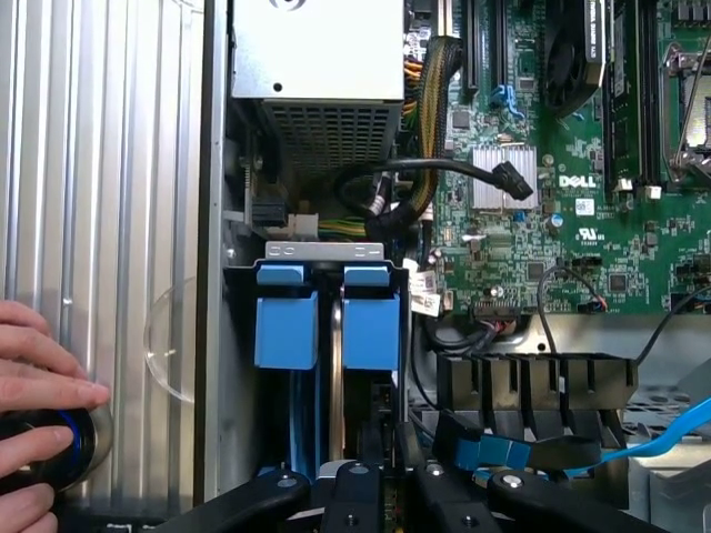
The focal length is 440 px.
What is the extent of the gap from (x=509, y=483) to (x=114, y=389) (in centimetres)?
31.2

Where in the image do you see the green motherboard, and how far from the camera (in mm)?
[578,222], 308 mm

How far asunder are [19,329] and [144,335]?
7.7 centimetres

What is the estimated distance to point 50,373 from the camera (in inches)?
11.03

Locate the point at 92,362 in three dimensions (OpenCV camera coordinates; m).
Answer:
(-0.195, 0.068, 0.322)

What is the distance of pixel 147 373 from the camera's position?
322 mm

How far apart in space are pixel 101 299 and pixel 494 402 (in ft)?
0.932

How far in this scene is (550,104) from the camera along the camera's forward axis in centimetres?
29.0

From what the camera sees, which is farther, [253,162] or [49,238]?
[49,238]

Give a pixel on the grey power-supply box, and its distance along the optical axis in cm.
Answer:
(317, 50), 15.9 cm

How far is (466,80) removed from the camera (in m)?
0.306

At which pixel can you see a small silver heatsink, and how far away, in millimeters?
(486, 195), 300 millimeters

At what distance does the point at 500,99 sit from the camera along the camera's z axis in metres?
0.302

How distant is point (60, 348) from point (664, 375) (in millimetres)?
429

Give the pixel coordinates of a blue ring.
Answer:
(77,441)

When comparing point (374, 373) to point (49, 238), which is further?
point (49, 238)

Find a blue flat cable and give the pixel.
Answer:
[667,439]

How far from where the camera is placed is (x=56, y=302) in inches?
12.75

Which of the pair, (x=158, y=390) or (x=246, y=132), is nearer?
(x=246, y=132)

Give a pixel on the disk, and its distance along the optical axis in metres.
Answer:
(287, 333), 0.162 metres

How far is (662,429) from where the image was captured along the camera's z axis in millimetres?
246

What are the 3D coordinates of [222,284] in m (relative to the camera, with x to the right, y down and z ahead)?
(-0.046, 0.005, 0.154)

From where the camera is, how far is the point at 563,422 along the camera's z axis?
8.89 inches
